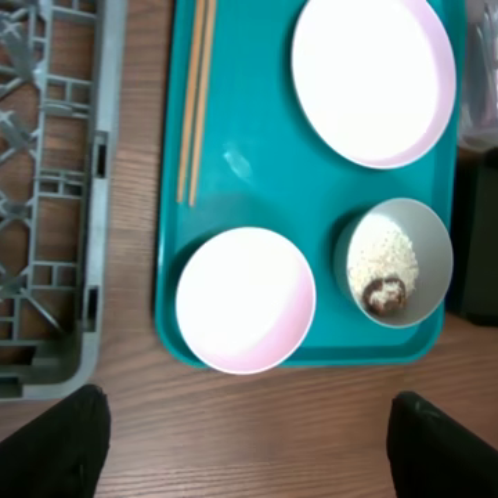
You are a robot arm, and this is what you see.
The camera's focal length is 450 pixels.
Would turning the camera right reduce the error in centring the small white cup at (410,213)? yes
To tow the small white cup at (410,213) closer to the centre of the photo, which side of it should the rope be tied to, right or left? left
